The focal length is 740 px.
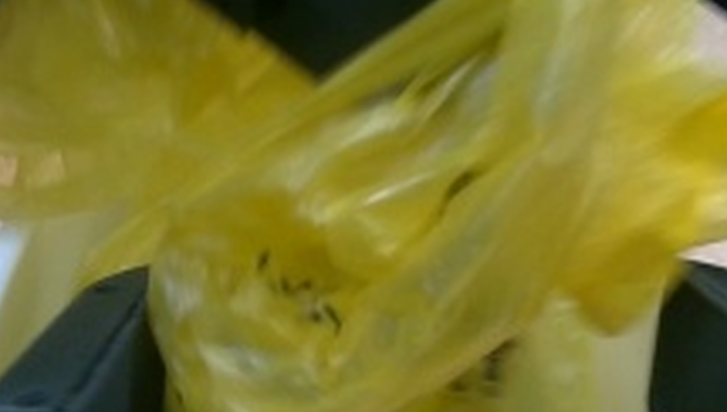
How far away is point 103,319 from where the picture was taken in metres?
0.082

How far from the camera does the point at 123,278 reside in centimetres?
9.2

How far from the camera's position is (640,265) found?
0.086 m

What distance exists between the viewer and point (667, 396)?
94mm

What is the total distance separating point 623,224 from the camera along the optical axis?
0.272 ft

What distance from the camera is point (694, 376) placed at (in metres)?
0.088

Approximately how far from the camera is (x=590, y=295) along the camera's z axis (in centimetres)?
8.8

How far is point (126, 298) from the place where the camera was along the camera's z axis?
3.42 inches
